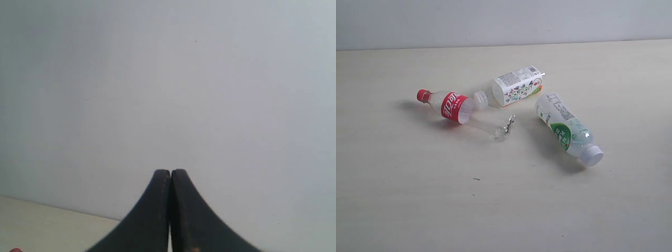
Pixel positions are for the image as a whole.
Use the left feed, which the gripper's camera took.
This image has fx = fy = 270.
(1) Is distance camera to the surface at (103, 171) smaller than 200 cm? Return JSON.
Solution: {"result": true}
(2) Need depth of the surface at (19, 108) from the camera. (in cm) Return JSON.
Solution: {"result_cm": 86.2}
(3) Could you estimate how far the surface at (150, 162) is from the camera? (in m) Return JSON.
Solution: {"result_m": 0.769}
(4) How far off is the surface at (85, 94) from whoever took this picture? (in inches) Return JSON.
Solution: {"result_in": 30.9}
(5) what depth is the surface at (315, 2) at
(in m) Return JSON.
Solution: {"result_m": 0.567}
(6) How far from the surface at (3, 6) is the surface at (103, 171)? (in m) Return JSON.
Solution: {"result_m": 0.565}
